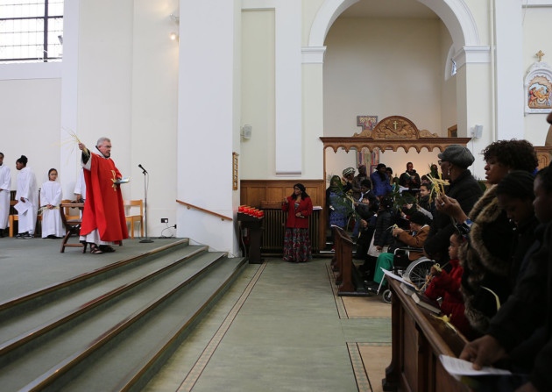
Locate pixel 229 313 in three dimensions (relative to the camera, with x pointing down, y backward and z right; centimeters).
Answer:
(151, -591, -60)

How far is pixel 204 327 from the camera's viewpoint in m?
5.27

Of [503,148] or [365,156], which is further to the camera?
[365,156]

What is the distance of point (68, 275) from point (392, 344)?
338cm

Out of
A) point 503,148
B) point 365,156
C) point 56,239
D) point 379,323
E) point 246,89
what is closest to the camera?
point 503,148

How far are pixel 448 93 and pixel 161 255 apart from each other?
38.4 feet

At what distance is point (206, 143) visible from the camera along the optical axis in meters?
9.65

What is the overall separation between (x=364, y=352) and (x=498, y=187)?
9.72 feet

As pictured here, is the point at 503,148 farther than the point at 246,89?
No

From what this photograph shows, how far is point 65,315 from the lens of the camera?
3812mm

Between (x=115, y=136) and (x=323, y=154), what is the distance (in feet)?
16.3

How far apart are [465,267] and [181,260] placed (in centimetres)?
587

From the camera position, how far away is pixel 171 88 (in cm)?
1070

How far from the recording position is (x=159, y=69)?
10734 mm

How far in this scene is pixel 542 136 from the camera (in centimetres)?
1114

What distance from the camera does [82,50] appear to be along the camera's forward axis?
35.7 ft

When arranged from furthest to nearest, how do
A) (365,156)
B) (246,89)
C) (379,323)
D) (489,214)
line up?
(365,156) → (246,89) → (379,323) → (489,214)

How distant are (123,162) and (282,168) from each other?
3.73 m

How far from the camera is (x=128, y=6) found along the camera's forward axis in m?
10.9

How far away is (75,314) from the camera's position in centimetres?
394

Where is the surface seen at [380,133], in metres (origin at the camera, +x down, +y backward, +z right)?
(-1.48, -10.97, 2.49)

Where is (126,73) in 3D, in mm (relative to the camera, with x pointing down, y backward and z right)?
(-2886, -10844, -3514)
